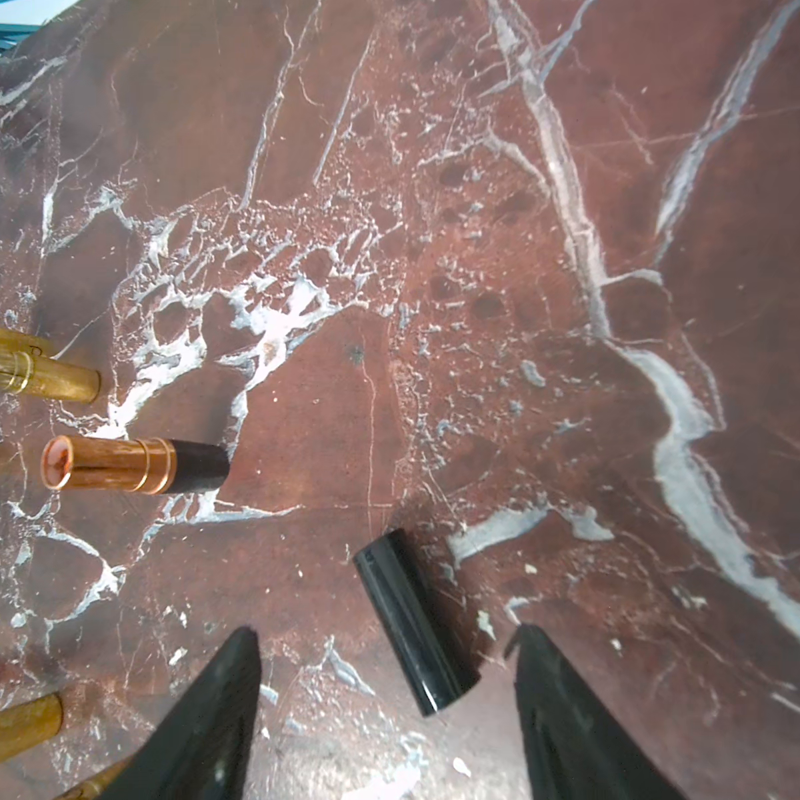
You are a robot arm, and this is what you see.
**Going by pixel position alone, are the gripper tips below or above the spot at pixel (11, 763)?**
In the picture, the gripper tips are above the spot at pixel (11, 763).

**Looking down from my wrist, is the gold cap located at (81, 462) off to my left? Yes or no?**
Yes.

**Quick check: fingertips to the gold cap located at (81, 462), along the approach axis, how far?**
The gold cap located at (81, 462) is 5.7 centimeters ahead.

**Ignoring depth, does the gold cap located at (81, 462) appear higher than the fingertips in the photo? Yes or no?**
Yes.

